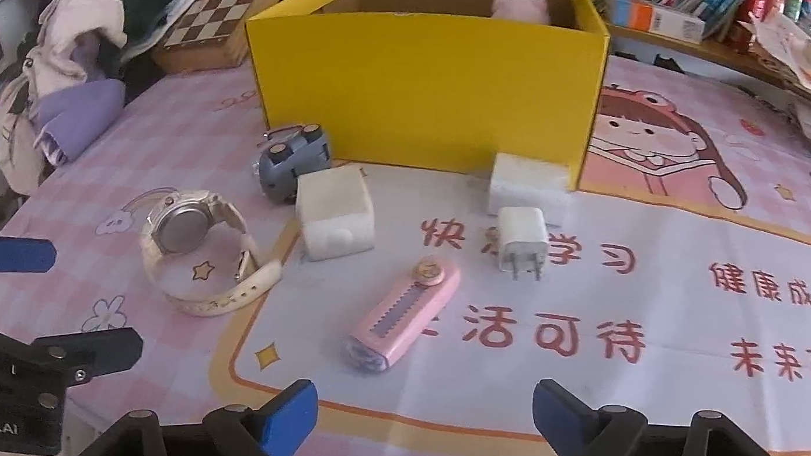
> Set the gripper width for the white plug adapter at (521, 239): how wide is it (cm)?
Approximately 2.8 cm
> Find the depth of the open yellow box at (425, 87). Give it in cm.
Approximately 26.2 cm
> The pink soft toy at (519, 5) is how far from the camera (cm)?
Approximately 33.4 cm
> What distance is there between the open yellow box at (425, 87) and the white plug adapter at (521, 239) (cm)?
Approximately 11.8 cm
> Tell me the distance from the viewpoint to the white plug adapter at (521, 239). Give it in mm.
Approximately 233 mm
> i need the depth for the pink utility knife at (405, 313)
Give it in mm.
Approximately 215 mm
